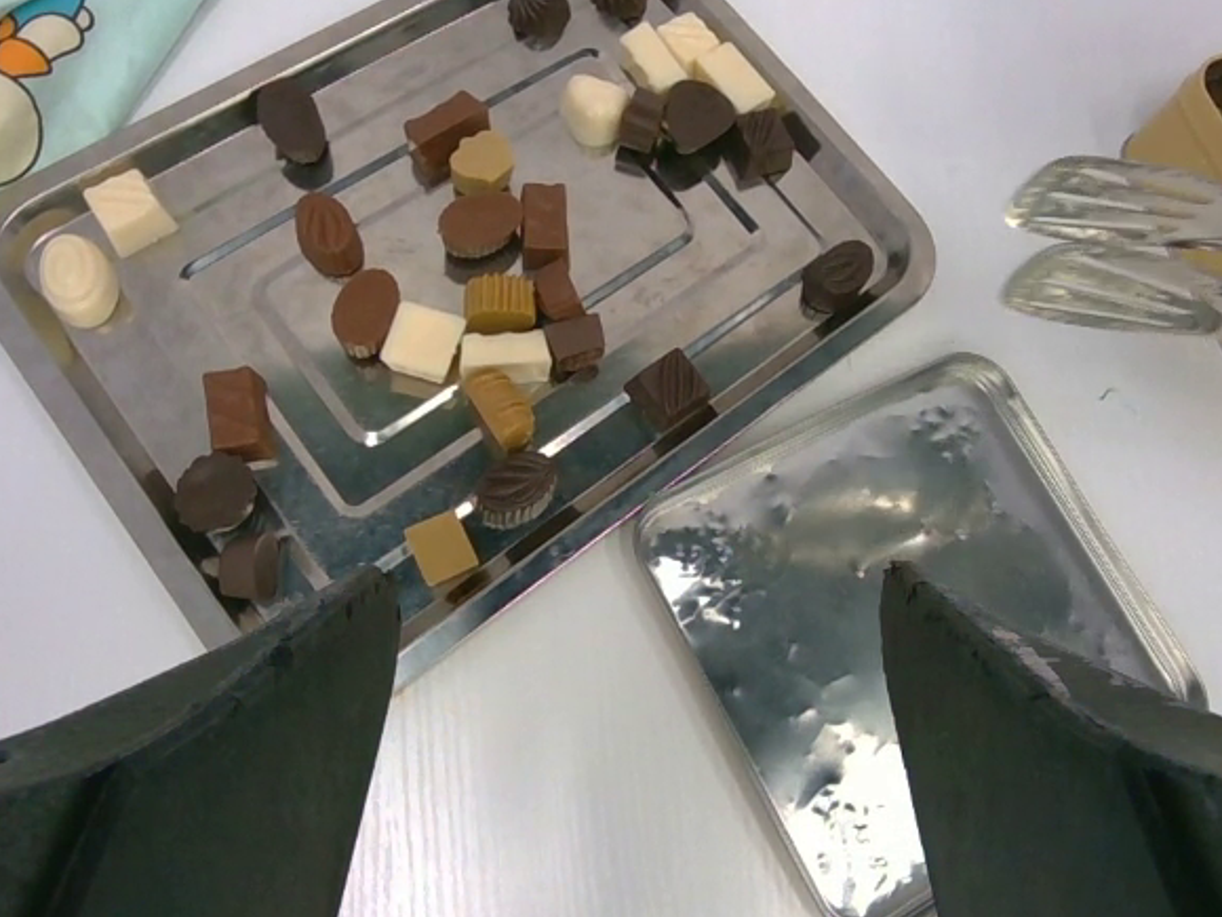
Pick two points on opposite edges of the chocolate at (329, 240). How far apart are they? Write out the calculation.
Physical size ~ 3.8 cm
Opposite edges: (306, 194), (347, 276)
Apparent size = sqrt((347 - 306)**2 + (276 - 194)**2) = 92 px
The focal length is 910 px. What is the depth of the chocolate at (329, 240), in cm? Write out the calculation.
Depth = focal length * physical size / apparent size = 910 * 3.8 / 92 = 37.6 cm
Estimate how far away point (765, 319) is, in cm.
40.1
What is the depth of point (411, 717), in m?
0.335
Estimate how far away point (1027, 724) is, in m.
0.090
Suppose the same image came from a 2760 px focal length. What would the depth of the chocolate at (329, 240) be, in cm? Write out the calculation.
Depth = focal length * physical size / apparent size = 2760 * 3.8 / 92 = 114.0 cm
